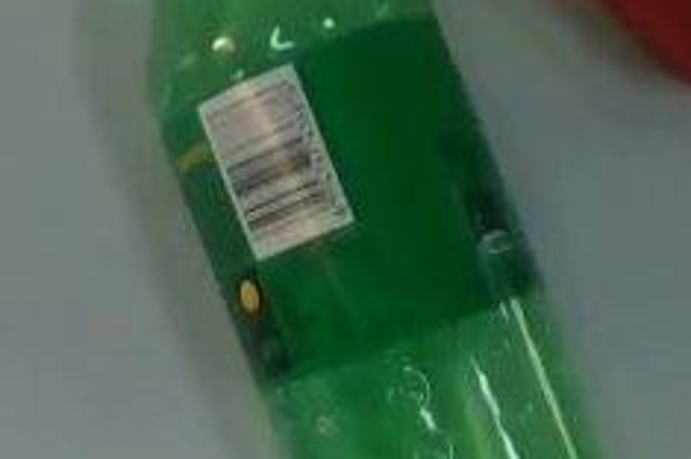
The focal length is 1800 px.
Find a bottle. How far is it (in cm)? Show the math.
Position in the image: (351, 213)
Edge pixels: (230, 314), (506, 203)
Size in the image = sqrt((506 - 230)^2 + (314 - 203)^2) = 297 px
Real size: about 5.9 cm
Distance from the camera = focal length * real size / size in the image = 1800 * 5.9 / 297 = 35.8 cm
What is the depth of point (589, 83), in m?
0.426
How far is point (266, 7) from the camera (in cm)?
35.9
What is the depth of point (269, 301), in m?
0.357
